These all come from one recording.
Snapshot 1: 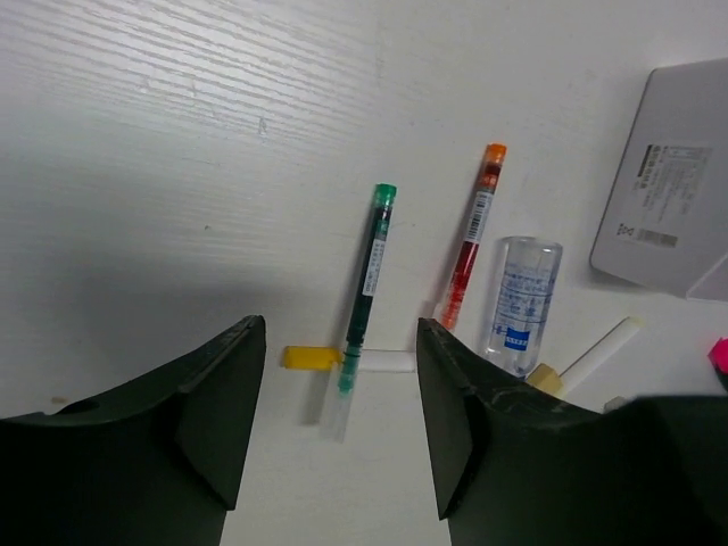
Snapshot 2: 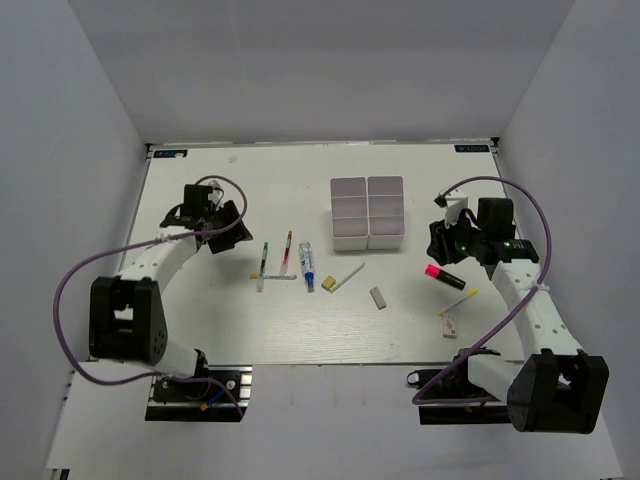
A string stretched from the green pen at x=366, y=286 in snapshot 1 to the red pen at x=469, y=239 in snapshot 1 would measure 7.0 cm.
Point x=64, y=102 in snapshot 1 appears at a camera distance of 16.8 cm.
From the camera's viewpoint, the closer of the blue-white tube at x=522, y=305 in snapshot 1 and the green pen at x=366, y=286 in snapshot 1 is the green pen.
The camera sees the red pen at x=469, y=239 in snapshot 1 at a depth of 25.8 cm.
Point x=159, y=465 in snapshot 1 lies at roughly 7.2 cm from the camera.
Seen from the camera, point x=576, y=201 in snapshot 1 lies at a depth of 30.5 cm.
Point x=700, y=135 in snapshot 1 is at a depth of 26.7 cm.
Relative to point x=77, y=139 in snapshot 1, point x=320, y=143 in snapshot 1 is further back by 4.2 cm.
